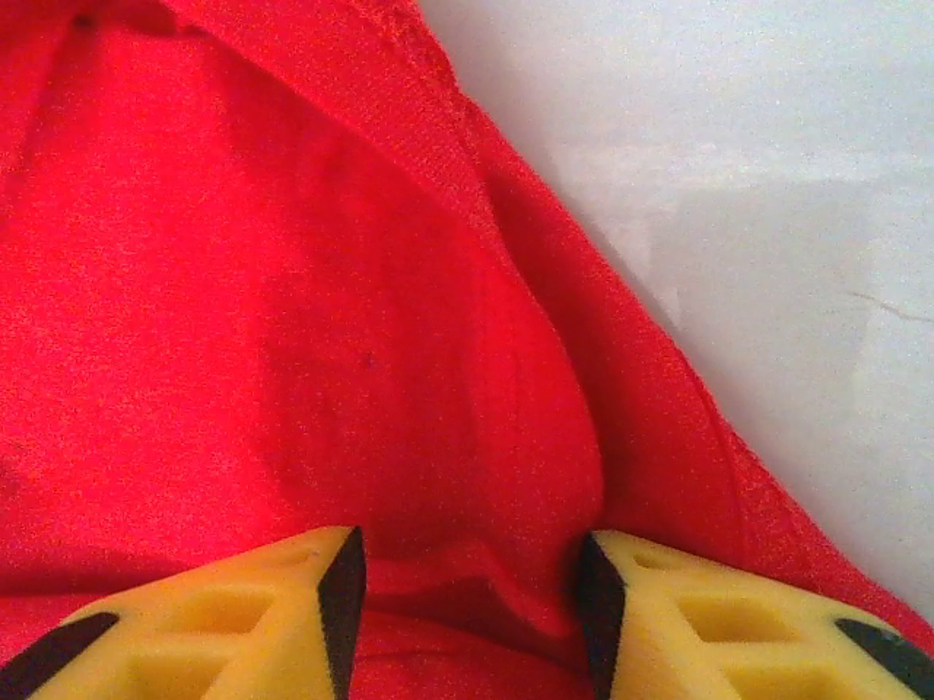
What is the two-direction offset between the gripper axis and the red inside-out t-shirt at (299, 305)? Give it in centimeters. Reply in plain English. 3.1 cm left and 3.4 cm up.
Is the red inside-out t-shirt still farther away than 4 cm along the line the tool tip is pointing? no
